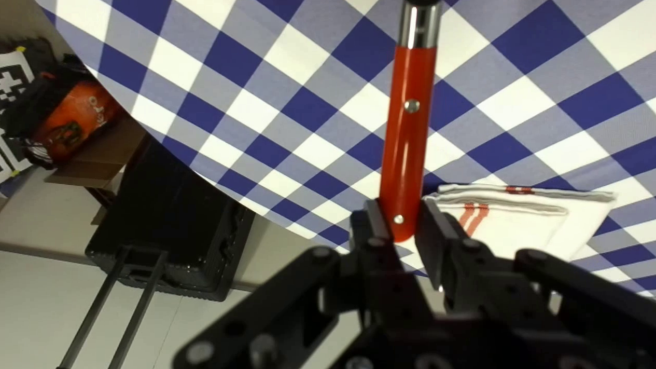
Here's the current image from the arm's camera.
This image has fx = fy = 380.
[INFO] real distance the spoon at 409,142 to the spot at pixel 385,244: 0.045m
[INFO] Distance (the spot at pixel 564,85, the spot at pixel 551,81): 0.011m
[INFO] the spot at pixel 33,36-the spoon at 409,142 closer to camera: the spoon at 409,142
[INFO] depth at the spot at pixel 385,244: 0.127m
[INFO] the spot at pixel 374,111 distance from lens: 0.341m
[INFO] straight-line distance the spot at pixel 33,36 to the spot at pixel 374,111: 1.419m
